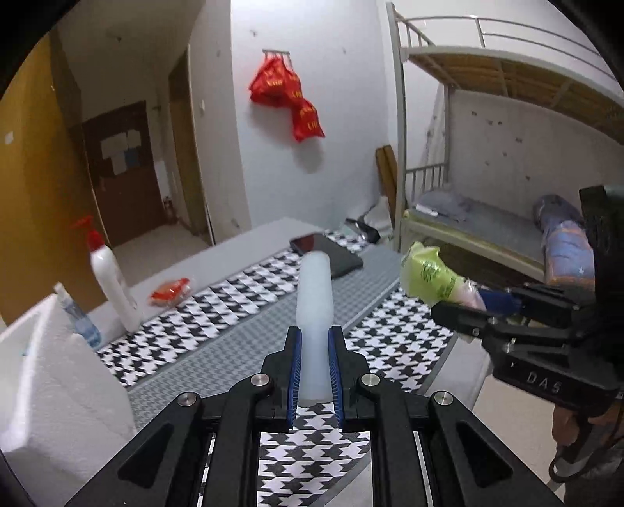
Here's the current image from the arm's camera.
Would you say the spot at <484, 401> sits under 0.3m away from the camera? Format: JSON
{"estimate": true}

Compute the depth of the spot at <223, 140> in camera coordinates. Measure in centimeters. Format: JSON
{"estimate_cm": 128.4}

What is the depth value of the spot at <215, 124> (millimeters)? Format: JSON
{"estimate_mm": 1281}

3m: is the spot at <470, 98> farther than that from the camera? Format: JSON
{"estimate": false}

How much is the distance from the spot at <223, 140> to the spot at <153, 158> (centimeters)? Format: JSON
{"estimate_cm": 244.1}

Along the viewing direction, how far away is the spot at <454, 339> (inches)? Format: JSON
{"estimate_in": 10.6}

